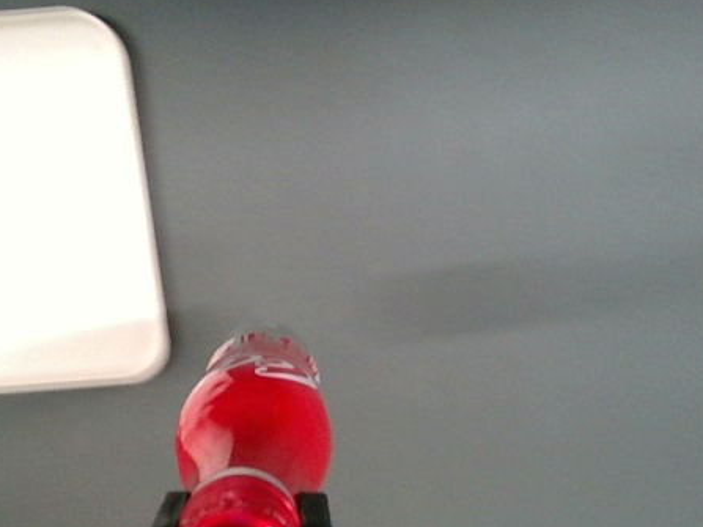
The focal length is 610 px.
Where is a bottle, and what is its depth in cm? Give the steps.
Pixel: (255, 444)
Edges: (179, 474), (324, 476)
Size in the image = sqrt((324 - 179)^2 + (476 - 474)^2) = 145 px
Actual size ≈ 4.3 cm
Distance from the camera = focal length * actual size / size in the image = 610 * 4.3 / 145 = 18.1 cm
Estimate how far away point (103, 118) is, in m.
0.417
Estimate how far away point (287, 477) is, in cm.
16.2
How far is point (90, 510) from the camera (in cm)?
52.5
